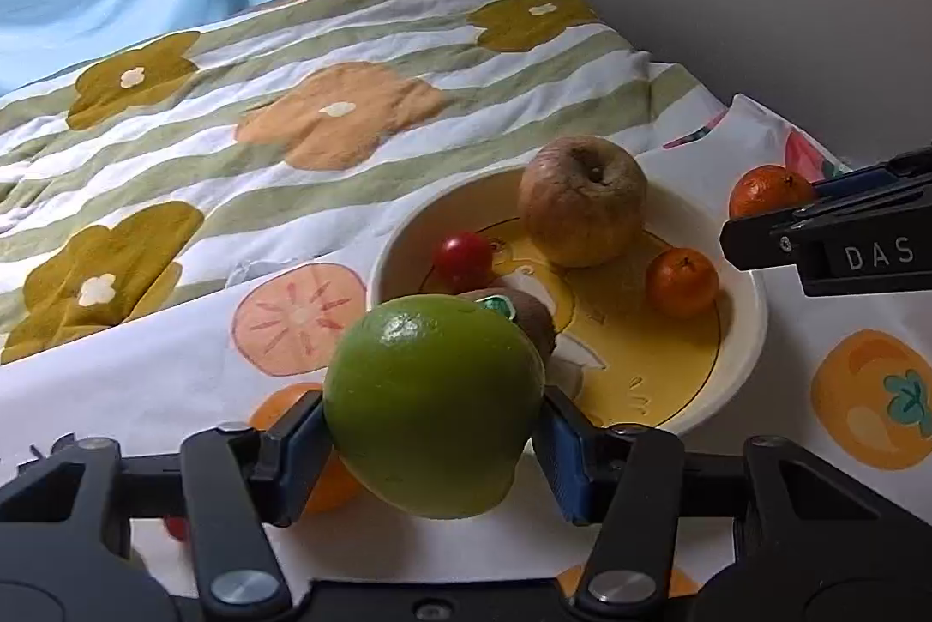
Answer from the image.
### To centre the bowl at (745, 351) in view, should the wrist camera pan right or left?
Right

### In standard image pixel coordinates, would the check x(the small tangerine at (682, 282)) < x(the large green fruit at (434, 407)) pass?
No

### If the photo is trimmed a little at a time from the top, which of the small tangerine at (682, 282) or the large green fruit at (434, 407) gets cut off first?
The small tangerine

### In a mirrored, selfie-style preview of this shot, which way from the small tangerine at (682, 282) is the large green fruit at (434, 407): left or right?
Right

